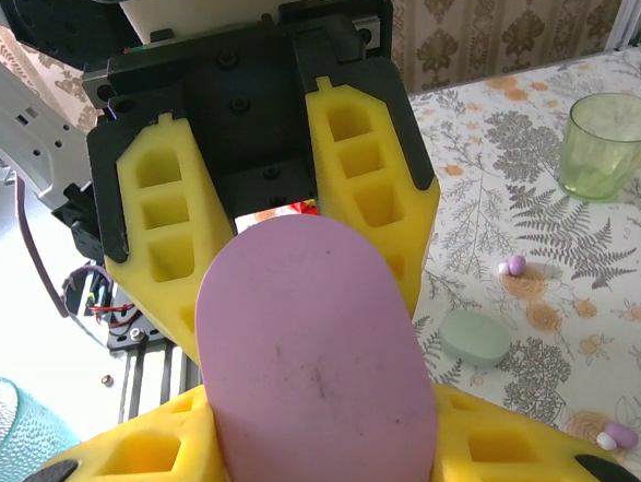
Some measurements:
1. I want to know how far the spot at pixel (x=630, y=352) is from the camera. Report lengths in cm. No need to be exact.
The camera is 36 cm from the spot at pixel (x=630, y=352).
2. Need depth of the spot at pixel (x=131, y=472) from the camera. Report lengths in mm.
It's 64 mm away.
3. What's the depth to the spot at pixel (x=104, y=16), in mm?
Its depth is about 196 mm.
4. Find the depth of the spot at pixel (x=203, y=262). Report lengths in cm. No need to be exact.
The depth is 10 cm.
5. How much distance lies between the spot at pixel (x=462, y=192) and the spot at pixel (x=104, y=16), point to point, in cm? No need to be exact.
I get 42 cm.
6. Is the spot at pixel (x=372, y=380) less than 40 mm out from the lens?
no
